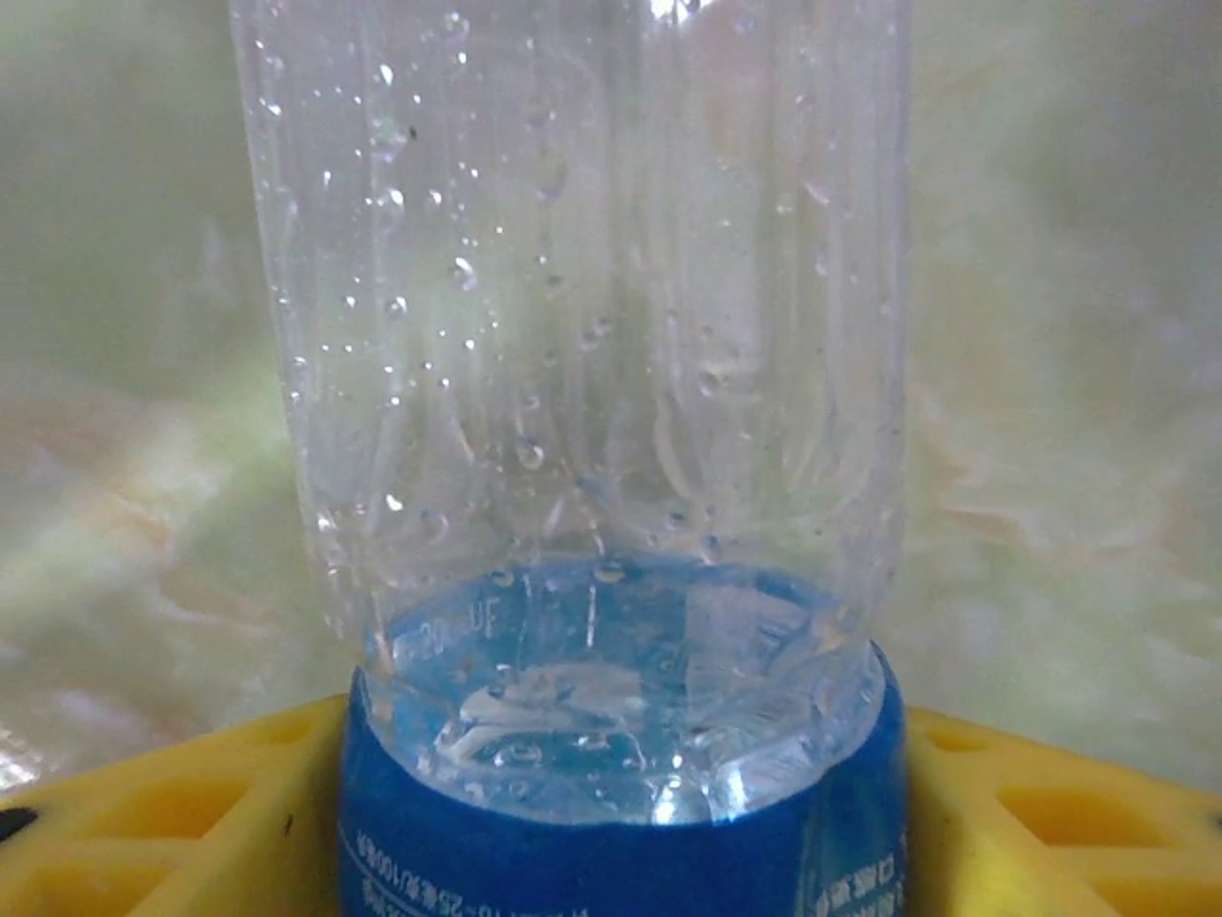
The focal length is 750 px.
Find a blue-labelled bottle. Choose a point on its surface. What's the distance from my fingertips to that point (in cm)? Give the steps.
Where the fingertips would meet: pixel (619, 692), depth: about 9.5 cm
Blue-labelled bottle: pixel (583, 239), depth: about 15.4 cm
Forward = object depth - fingertip depth = 15.4 - 9.5 = 5.9 cm
Right of the fingertips: about -0.7 cm
Down from the fingertips: about -7.5 cm
Total distance = sqrt(forward^2 + right^2 + down^2) = sqrt(5.9^2 + (-0.7)^2 + (-7.5)^2) = 9.6 cm
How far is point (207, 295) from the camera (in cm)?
13.9
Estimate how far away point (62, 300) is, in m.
0.133
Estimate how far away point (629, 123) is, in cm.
14.8
